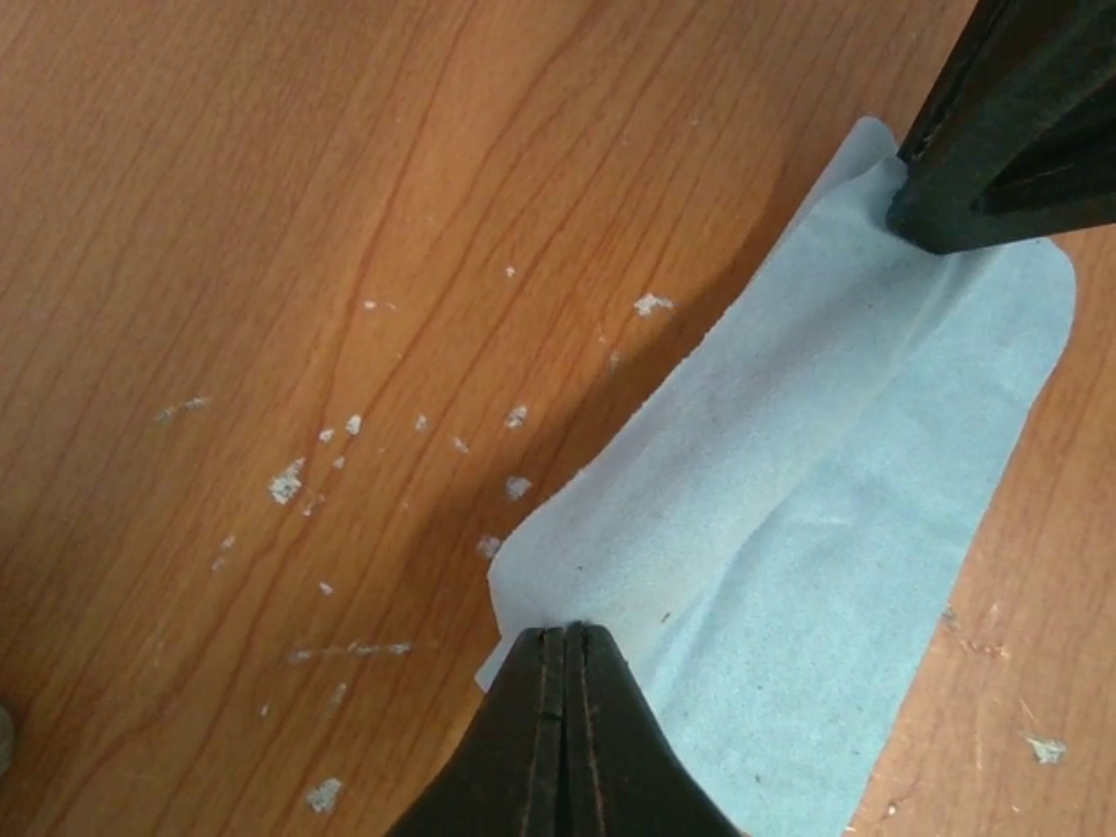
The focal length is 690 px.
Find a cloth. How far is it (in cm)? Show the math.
Location: (837, 523)
Edges: (656, 391), (964, 558)
Apparent size = √((964 − 656)² + (558 − 391)²) = 350 px
Physical size ≈ 6.8 cm
Distance = focal length × physical size ÷ apparent size = 690 × 6.8 ÷ 350 = 13.4 cm
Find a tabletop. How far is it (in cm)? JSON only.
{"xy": [262, 210], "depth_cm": 13.8}
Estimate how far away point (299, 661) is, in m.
0.124
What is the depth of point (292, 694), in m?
0.123
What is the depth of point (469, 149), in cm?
14.3
